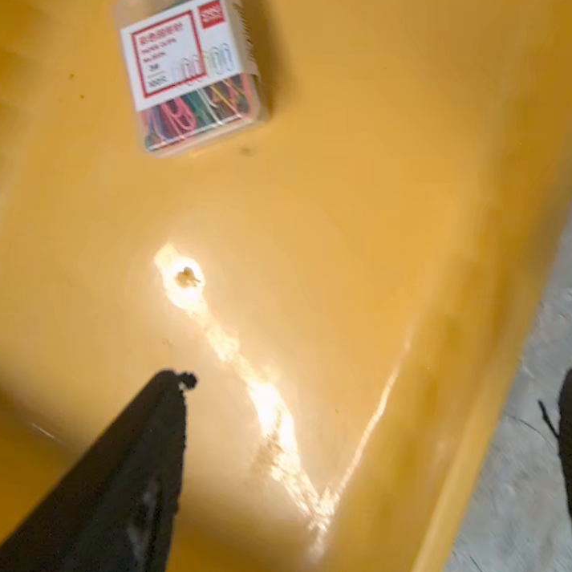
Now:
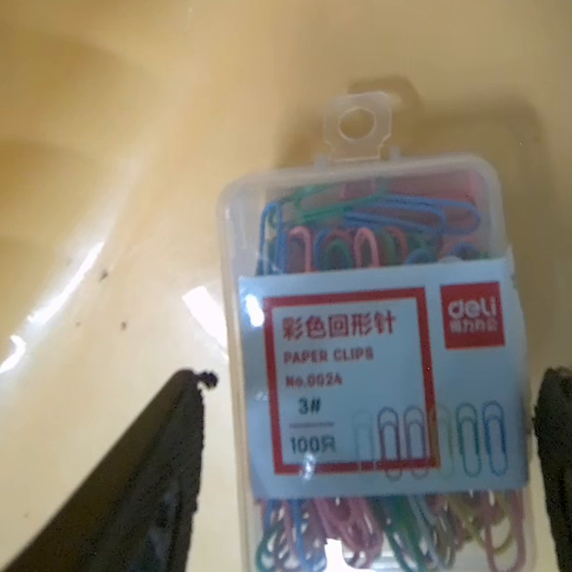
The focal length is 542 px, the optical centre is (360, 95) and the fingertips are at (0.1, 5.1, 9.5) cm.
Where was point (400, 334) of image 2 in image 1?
[185, 29]
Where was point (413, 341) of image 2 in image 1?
[190, 30]
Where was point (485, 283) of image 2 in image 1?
[214, 0]
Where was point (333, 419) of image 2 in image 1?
[164, 69]
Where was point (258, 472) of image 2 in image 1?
[138, 100]
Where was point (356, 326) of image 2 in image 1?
[168, 32]
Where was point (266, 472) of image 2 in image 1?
[141, 99]
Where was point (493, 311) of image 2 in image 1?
[219, 10]
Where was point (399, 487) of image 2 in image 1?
[192, 87]
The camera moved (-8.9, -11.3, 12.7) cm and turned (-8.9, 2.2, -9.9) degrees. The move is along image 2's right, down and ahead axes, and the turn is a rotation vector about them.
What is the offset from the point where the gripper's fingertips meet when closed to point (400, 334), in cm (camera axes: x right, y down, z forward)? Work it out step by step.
Same point in image 1: (185, 29)
Lens distortion: small
Without the rotation = (185, 29) rotated by (8.9, -2.2, 9.9) degrees = (177, -93)
Parallax in y = -93 - 334 = -427 px
Pixels from centre = -93 - 95 = -188 px
Depth = (focal length * move down - pixels from centre * move ahead) / parallax = (542 * (-11.3) - (-188) * 12.7) / (-427) = (-6124.6 - (-2387.6)) / (-427) = -3737 / (-427) = 8.8 cm
Right of the camera ≈ 0.6 cm
Down from the camera ≈ 3.6 cm
Offset = (right, down, depth) - fingertips = (0.6, 3.6, 8.8) - (0.1, 5.1, 9.5) = (0.5, -1.5, -0.7) cm
Between the fingers? maybe
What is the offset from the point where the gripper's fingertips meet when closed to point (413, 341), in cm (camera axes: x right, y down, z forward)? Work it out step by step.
Same point in image 1: (190, 30)
Lens distortion: small
Without the rotation = (190, 30) rotated by (8.9, -2.2, 9.9) degrees = (182, -91)
Parallax in y = -91 - 341 = -432 px
Pixels from centre = -91 - 95 = -186 px
Depth = (focal length * move down - pixels from centre * move ahead) / parallax = (542 * (-11.3) - (-186) * 12.7) / (-432) = (-6124.6 - (-2362.2)) / (-432) = -3762.4 / (-432) = 8.7 cm
Right of the camera ≈ 0.8 cm
Down from the camera ≈ 3.7 cm
Offset = (right, down, depth) - fingertips = (0.8, 3.7, 8.7) - (0.1, 5.1, 9.5) = (0.7, -1.4, -0.8) cm
Between the fingers? maybe
